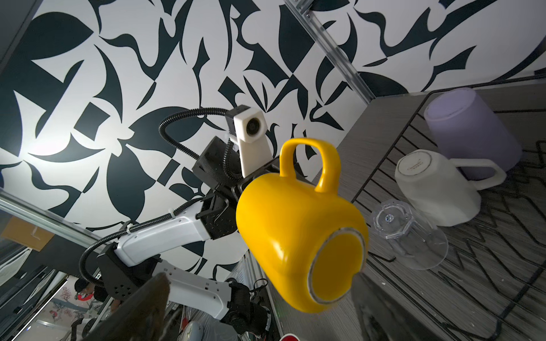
To line the gripper up with the lilac tumbler, it needs to move 293 mm right.
Seen from the hand camera, aiming at the lilac tumbler calls for a shift up.
Measured from the fingertips in the gripper frame, the yellow mug lies 24 mm right, 4 mm up and 30 mm forward.
